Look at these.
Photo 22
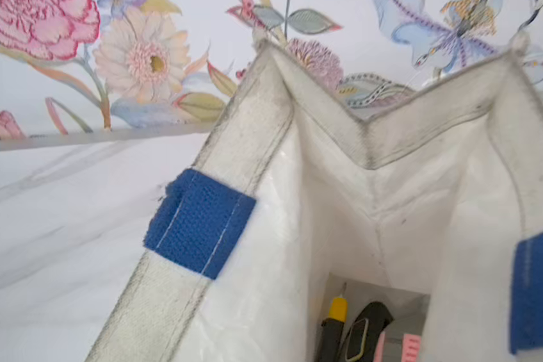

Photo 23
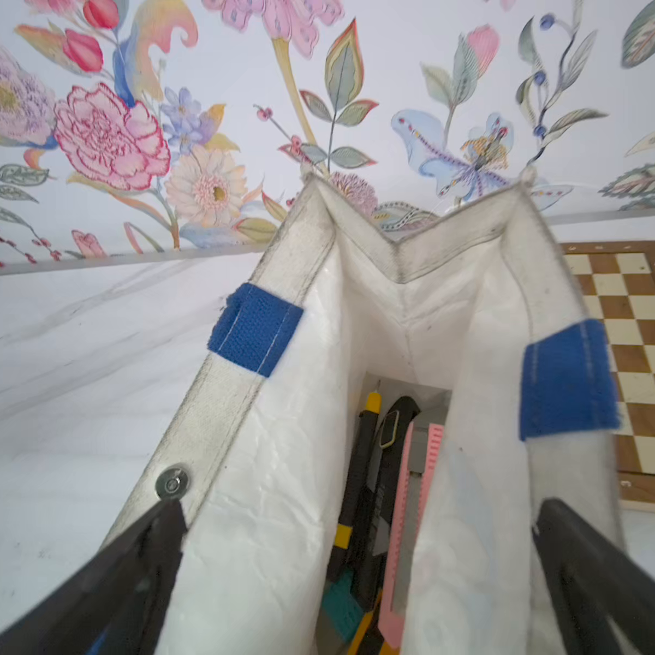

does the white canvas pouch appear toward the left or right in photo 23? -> Right.
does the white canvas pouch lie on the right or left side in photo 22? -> Right.
